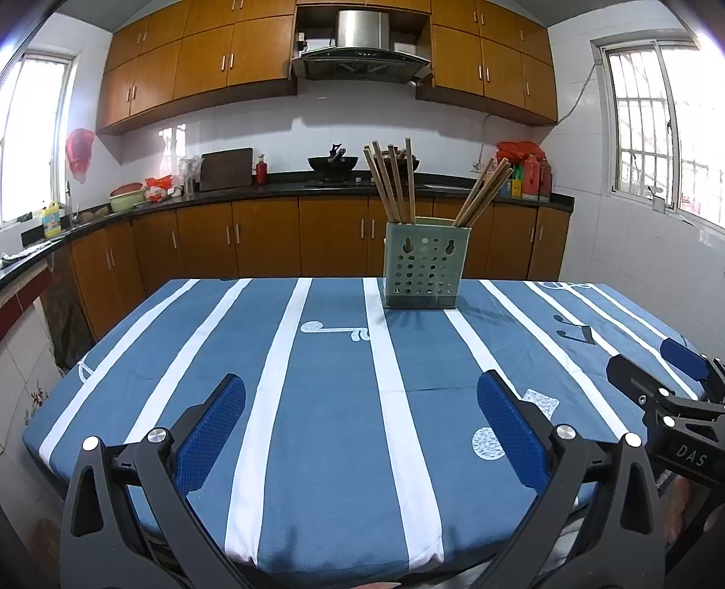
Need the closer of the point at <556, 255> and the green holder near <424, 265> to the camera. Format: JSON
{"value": "green holder near <424, 265>"}
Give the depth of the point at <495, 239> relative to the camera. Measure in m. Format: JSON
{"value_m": 1.669}
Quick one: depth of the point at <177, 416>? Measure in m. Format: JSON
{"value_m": 0.225}
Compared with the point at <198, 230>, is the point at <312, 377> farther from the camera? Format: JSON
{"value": false}
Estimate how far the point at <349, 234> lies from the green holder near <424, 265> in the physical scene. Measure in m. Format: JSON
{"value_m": 1.168}
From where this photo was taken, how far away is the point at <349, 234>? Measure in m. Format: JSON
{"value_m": 1.560}
